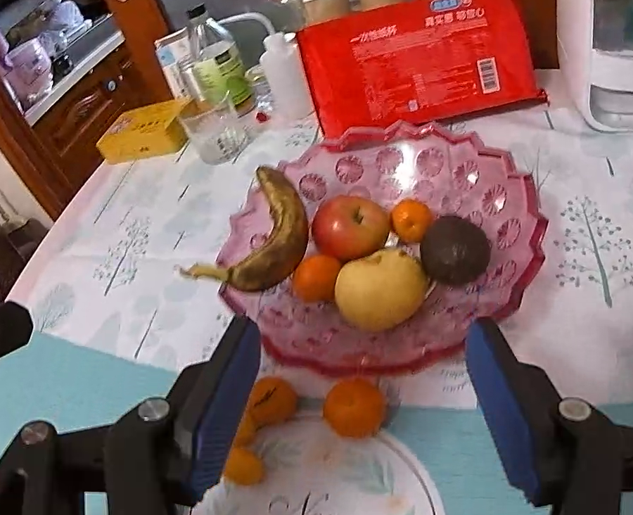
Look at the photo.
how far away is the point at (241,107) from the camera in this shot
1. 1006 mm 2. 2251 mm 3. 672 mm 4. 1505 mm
3

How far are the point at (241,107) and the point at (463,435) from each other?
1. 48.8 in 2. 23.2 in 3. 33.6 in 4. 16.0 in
2

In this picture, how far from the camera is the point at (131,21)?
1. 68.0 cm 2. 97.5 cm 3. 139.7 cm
1

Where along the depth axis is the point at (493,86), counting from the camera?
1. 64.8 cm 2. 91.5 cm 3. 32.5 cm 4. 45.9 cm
4

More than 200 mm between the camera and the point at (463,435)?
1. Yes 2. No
1

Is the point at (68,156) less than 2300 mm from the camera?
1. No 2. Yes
2

